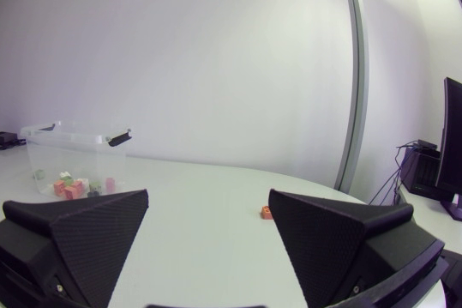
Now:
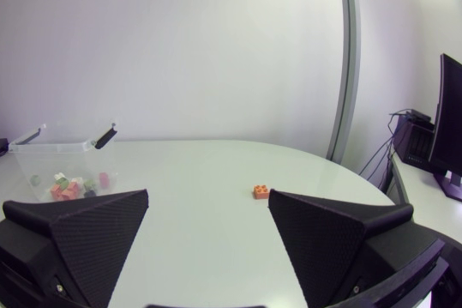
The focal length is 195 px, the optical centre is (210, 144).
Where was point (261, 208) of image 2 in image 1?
[268, 228]
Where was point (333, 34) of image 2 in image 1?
[343, 67]
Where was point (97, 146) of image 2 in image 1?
[111, 143]
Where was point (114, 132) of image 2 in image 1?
[128, 137]
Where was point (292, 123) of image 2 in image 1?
[301, 154]
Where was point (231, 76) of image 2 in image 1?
[245, 104]
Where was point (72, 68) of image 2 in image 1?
[93, 78]
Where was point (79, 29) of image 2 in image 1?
[104, 42]
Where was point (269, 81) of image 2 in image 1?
[281, 111]
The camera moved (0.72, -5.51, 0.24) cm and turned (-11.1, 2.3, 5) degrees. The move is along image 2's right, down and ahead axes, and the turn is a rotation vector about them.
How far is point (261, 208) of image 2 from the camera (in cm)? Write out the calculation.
Same point in image 1: (268, 228)
Lens distortion: too large to triangulate
Depth by eye ≈ 42.6 cm
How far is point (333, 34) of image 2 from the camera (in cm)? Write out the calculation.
Same point in image 1: (343, 67)
Lens distortion: too large to triangulate
Depth by eye ≈ 68.0 cm
